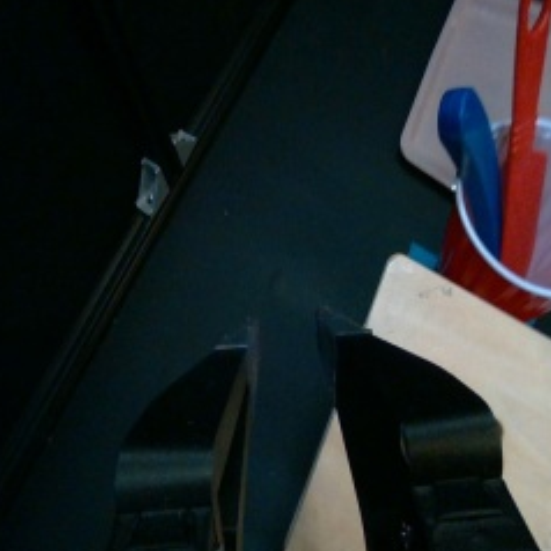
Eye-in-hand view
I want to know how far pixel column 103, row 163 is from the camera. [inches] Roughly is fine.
12 inches
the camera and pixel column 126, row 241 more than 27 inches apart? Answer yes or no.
no
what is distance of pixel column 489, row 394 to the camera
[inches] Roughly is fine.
7 inches
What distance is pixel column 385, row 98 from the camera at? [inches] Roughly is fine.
15 inches
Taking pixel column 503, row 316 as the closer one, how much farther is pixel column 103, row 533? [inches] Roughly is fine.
3 inches
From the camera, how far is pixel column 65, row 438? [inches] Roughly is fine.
12 inches
